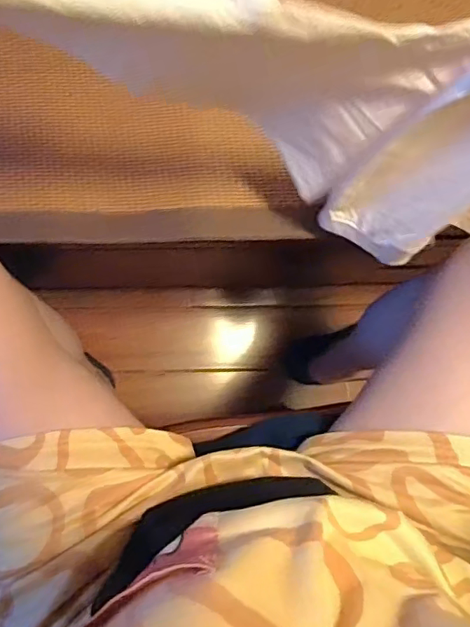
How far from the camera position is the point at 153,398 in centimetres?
108.7

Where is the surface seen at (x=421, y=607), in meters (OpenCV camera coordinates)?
(0.098, 0.159, 0.322)

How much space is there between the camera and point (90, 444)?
46.1 centimetres

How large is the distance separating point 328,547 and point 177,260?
800 mm

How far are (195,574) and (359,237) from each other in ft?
1.318

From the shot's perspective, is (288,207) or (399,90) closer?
(399,90)

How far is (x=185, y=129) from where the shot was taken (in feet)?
2.035

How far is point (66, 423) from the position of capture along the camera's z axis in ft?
1.550

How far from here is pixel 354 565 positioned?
33.4 centimetres

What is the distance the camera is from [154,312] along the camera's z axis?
3.573ft

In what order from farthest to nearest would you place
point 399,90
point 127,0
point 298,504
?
point 399,90 > point 298,504 > point 127,0

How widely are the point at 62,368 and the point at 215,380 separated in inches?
24.89

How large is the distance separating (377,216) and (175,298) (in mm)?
617

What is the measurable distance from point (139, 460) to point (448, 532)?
263mm

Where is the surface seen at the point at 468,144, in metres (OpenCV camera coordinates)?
(0.201, -0.152, 0.479)

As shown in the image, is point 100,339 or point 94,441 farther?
point 100,339

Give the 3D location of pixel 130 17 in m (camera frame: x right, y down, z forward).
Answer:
(-0.065, -0.186, 0.300)

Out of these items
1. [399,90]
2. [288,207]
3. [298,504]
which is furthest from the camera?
[288,207]

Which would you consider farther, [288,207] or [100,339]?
[100,339]

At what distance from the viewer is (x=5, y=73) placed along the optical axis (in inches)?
22.60

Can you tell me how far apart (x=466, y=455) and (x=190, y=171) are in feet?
1.324

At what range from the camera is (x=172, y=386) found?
109.7 cm

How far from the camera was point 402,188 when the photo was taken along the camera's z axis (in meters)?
0.522
